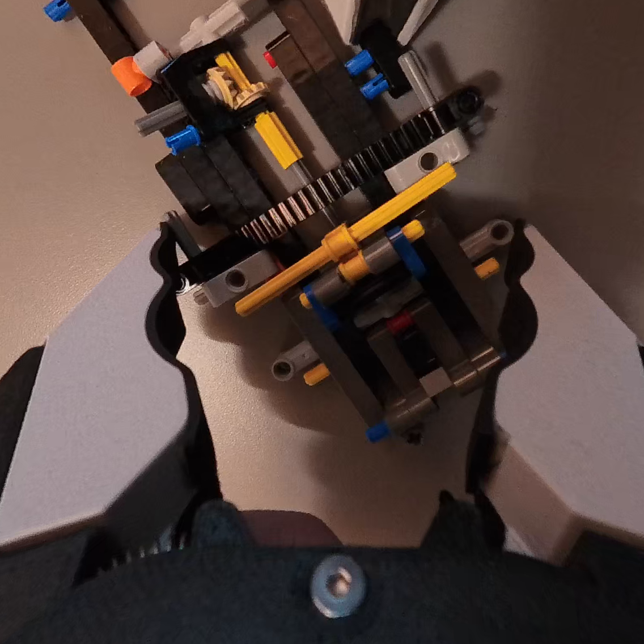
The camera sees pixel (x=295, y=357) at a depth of 14.6 centimeters.
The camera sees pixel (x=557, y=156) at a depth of 13.4 centimeters.
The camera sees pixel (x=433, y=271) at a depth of 13.7 centimeters.
